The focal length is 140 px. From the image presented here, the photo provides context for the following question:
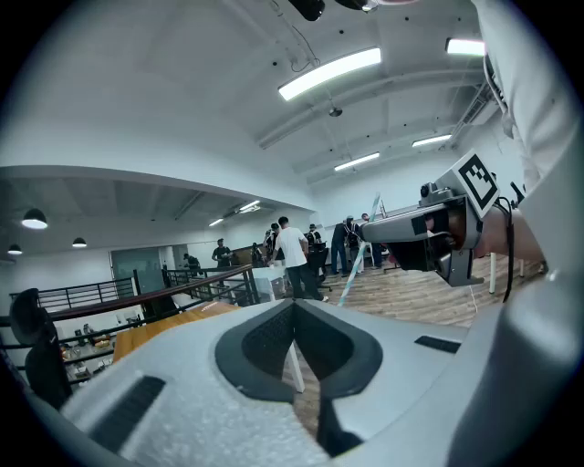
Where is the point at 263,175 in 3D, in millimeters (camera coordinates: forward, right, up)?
(2791, -623, 1198)

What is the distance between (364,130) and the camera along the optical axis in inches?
113.46

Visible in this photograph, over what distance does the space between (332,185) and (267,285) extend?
14.214 feet

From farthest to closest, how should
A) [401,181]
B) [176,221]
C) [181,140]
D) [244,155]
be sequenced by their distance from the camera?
[176,221], [401,181], [244,155], [181,140]

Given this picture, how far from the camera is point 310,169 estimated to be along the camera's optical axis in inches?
161.47

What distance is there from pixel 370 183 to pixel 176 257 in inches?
348.91

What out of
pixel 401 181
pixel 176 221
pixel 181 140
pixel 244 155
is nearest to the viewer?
pixel 181 140

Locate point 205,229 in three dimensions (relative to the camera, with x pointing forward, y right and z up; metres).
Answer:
(6.306, -4.383, 0.105)

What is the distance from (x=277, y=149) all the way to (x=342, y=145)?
185.6 centimetres

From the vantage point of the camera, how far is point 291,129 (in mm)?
2513

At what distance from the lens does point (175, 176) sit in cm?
126.4

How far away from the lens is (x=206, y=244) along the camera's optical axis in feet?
20.348

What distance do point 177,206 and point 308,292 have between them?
609.5cm

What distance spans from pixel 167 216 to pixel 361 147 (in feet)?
26.492

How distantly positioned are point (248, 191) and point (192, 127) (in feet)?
4.528

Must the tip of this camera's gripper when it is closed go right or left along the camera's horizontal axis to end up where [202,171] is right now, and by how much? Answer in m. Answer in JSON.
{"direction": "left", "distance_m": 1.235}

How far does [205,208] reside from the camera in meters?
5.669

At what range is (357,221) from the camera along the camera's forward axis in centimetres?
465.4

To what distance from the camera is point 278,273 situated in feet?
8.106

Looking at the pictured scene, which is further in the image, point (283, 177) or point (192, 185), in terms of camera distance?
point (283, 177)

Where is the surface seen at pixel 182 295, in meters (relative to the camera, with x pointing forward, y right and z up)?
(3.959, -4.023, -2.359)

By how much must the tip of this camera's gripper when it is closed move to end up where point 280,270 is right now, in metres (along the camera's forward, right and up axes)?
(2.460, -0.235, -0.694)

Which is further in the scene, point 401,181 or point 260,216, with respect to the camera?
point 260,216

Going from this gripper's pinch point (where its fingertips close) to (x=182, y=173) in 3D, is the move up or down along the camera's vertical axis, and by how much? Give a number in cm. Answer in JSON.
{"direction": "up", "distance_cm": 75.6}

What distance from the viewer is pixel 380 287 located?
2364 millimetres

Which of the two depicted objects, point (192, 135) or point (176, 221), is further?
point (176, 221)

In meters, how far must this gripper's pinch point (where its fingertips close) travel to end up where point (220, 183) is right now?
2.158
